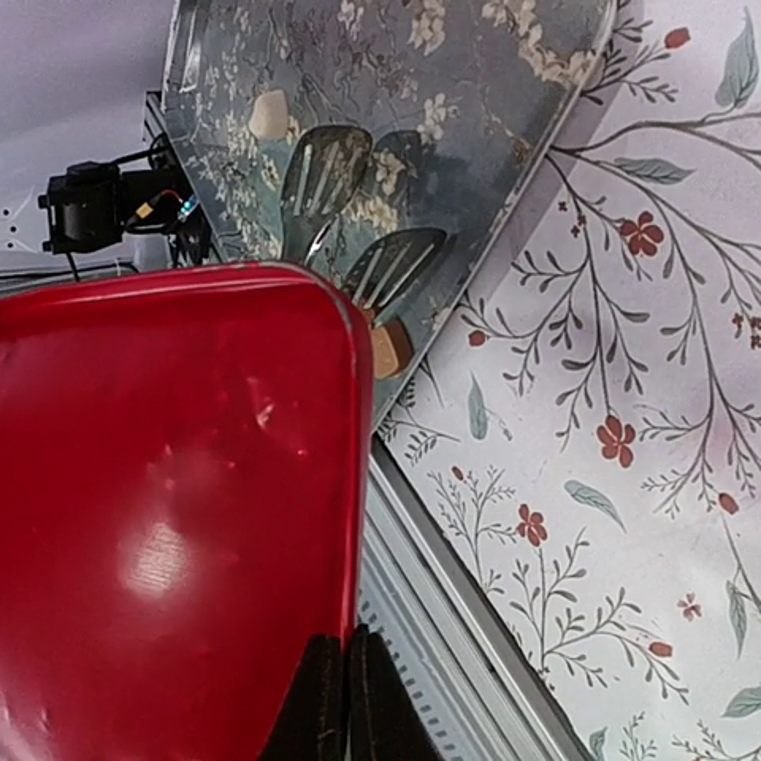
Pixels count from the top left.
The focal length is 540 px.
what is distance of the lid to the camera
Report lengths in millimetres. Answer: 137
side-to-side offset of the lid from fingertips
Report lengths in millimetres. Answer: left: 57
